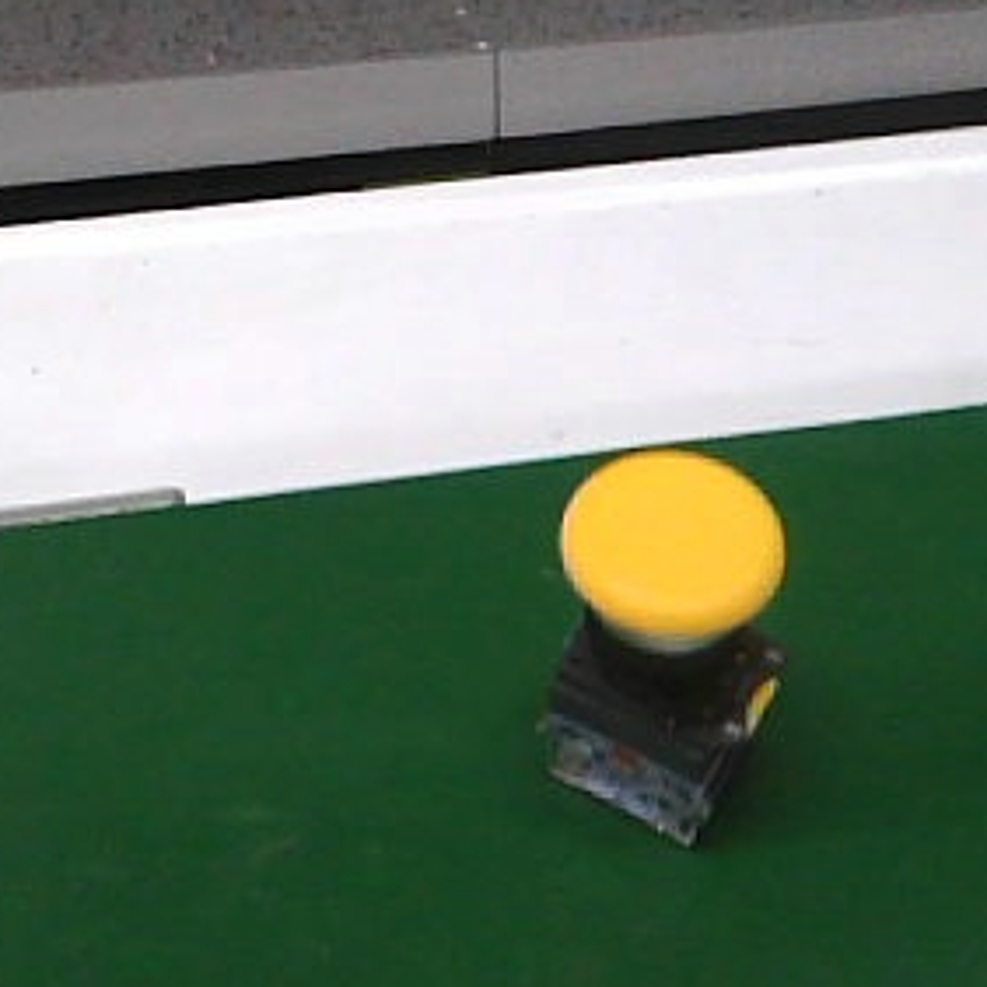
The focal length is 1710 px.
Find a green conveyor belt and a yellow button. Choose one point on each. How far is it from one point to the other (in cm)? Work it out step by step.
Green conveyor belt: pixel (236, 887), depth ≈ 32.8 cm
Yellow button: pixel (673, 544), depth ≈ 29.4 cm
Gap across the image ≈ 10.5 cm
Depth gap = 32.8 - 29.4 = 3.4 cm
Straight-line distance = √(gap across the image² + depth gap²) = √(10.5² + 3.4²) = 11.0 cm
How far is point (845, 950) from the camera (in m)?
0.32
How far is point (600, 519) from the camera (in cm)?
29.8
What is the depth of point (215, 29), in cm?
51.5
